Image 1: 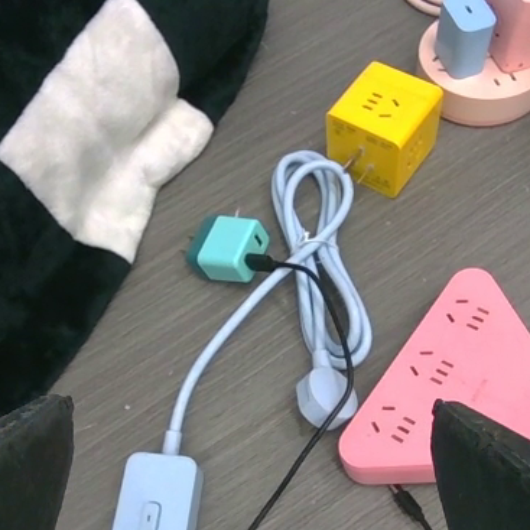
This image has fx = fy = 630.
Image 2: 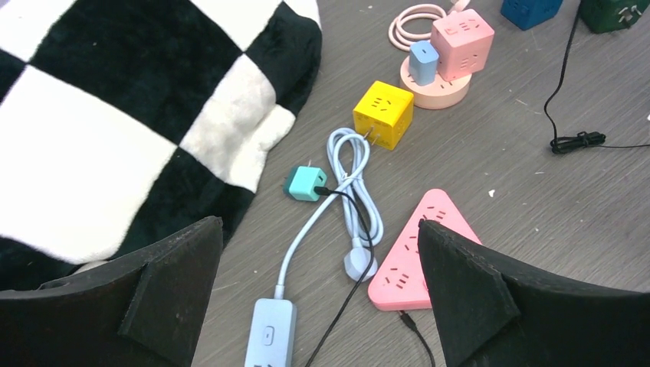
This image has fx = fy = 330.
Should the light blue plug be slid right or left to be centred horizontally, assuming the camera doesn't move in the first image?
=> left
